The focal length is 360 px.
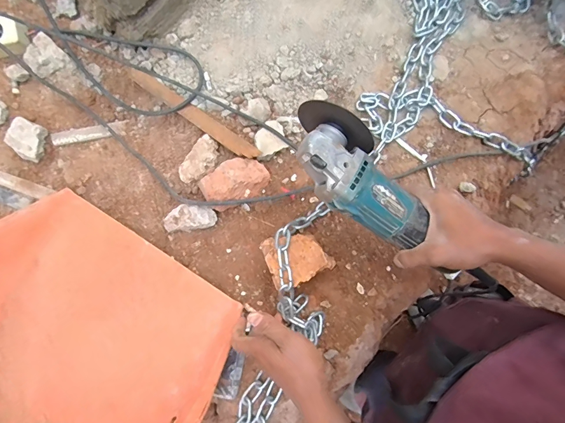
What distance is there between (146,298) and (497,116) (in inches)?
26.10

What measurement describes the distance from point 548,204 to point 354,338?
1120mm

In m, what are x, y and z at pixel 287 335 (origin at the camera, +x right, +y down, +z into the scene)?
(0.006, 0.150, 0.434)

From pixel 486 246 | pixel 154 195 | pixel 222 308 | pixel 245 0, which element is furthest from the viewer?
pixel 245 0

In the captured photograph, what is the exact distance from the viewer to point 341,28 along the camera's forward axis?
658mm

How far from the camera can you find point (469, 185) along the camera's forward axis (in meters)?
0.580

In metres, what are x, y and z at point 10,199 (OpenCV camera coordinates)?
(-0.483, -0.022, 0.635)

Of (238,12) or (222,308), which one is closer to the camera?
(222,308)

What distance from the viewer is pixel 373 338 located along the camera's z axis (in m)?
0.581

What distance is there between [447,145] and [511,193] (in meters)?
0.874

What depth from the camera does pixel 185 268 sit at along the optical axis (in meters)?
0.582

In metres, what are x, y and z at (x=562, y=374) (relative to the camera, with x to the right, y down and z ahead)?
(0.252, 0.147, 0.321)

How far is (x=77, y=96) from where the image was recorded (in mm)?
668

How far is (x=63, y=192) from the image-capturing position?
0.612 metres

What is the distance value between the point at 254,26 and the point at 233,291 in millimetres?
498

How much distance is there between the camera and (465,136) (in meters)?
0.609

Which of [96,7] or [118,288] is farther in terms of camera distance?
[96,7]

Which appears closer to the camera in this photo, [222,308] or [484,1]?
[222,308]

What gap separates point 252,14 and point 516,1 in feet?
1.625

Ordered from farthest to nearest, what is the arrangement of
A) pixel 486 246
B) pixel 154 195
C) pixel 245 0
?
1. pixel 245 0
2. pixel 154 195
3. pixel 486 246

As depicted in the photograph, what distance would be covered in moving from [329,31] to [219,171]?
1.108ft

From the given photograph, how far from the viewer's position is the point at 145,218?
0.633 meters

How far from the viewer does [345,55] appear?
0.649 metres
